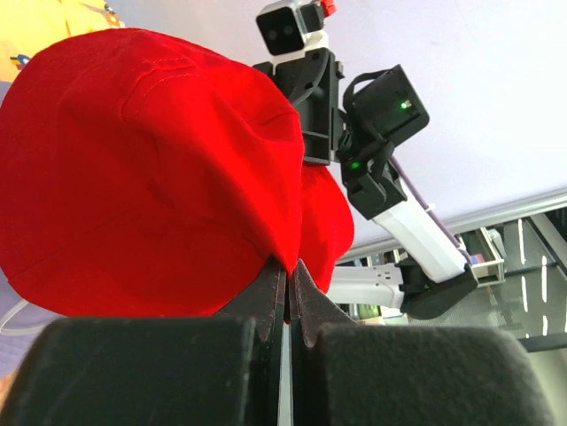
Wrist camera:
- does point <69, 136> sit further than 100mm away from the lens
True or false?
- True.
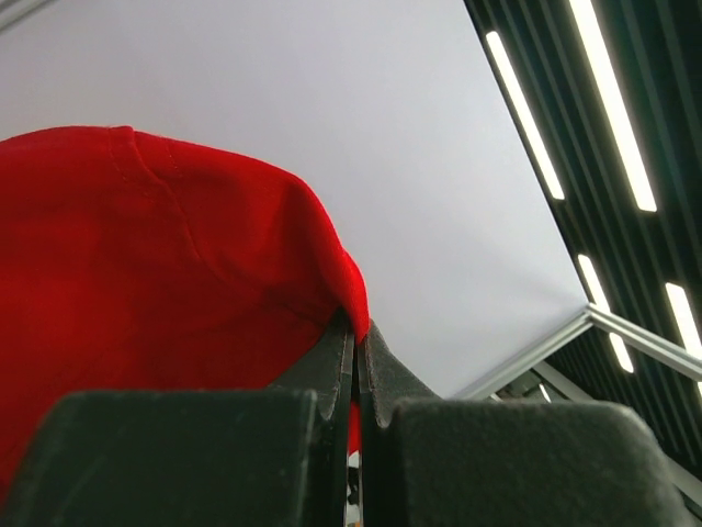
- does point <428, 31> sit further than 1000mm away from the lens
True or false?
- False.
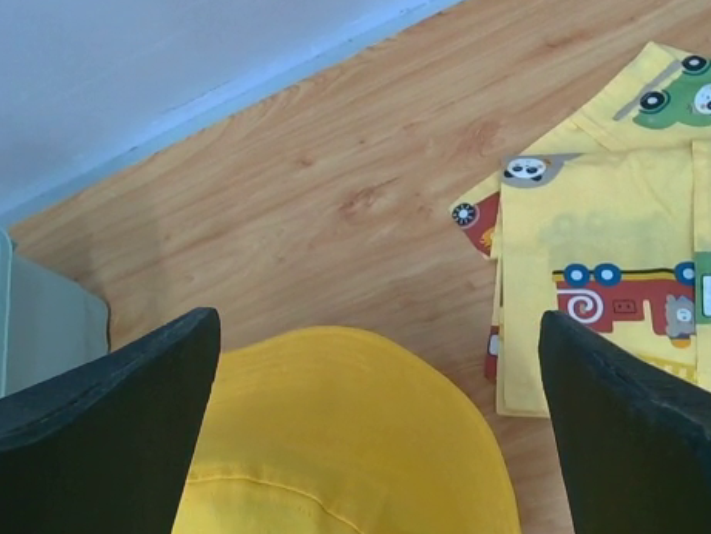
- does point <273, 45> sit further than 1500mm away from the lens
True or false?
- False.
